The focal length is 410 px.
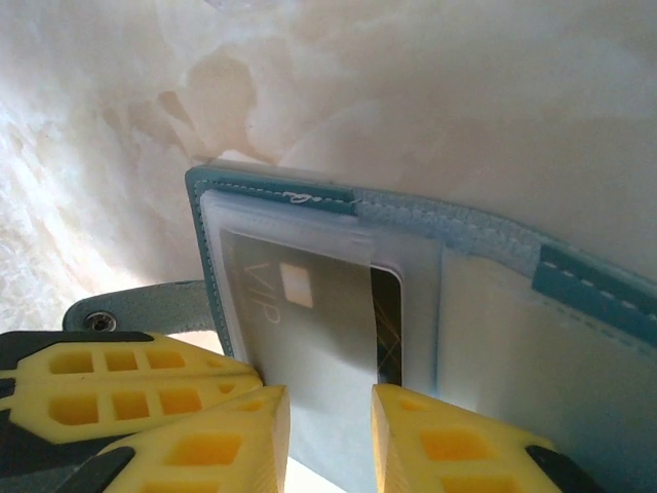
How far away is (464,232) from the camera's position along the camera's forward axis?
0.248 ft

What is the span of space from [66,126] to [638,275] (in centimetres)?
19.0

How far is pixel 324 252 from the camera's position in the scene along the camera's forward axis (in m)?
0.09

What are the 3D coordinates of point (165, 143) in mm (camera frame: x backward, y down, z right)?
(-126, -34, -51)

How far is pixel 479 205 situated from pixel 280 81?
5.1cm

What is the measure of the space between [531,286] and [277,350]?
71mm

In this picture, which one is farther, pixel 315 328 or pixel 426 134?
pixel 315 328

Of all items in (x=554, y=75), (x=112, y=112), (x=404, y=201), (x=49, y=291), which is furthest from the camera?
(x=49, y=291)

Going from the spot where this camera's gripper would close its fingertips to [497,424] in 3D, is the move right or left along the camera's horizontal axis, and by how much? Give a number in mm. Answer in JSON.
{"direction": "right", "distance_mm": 29}

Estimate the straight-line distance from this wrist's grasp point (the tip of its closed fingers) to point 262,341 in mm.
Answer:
33

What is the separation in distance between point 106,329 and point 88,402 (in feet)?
0.17

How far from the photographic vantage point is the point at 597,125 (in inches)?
2.38

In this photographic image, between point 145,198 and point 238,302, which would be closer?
point 238,302

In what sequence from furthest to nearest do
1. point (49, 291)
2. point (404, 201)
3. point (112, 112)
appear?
point (49, 291)
point (112, 112)
point (404, 201)

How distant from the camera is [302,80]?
0.287 ft

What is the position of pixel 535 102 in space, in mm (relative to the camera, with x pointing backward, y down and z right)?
(-64, -24, 33)

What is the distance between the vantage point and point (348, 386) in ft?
0.34

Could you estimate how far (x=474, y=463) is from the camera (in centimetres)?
5.9

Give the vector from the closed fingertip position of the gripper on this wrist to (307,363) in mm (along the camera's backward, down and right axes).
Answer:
(-15, -5, -6)

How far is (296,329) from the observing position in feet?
0.35

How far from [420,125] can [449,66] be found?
11 millimetres

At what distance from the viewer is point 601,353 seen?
0.07m

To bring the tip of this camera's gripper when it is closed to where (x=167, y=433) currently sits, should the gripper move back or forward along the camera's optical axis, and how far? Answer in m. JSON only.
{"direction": "back", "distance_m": 0.025}

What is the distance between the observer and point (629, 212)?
0.06 m

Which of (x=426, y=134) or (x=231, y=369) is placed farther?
(x=231, y=369)

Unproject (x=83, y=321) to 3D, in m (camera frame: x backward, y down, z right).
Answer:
(-0.138, 0.024, -0.084)

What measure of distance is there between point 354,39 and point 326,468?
0.12 metres
